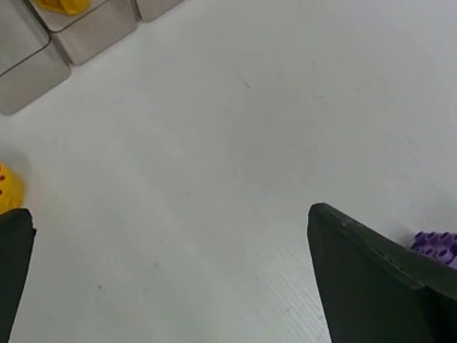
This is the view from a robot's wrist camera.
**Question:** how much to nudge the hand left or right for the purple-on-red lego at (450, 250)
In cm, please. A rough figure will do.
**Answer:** 18cm right.

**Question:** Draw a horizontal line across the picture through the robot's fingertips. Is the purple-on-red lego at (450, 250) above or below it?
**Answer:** Below.

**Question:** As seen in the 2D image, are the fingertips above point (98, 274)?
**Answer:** Yes.

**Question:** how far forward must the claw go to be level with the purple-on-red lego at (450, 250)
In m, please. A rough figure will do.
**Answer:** 0.07m.

